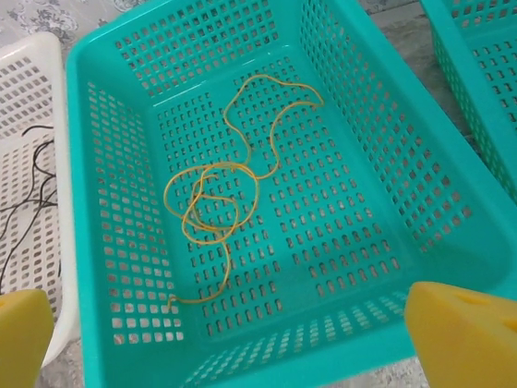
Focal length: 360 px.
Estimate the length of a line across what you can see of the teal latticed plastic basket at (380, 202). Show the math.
Real size ≈ 27.7 cm
Edges: (73, 179), (475, 154)
Apparent size = sqrt((475 - 73)^2 + (179 - 154)^2) = 403 px
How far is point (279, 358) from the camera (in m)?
0.199
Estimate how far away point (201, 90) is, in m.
0.426
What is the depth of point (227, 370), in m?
0.213
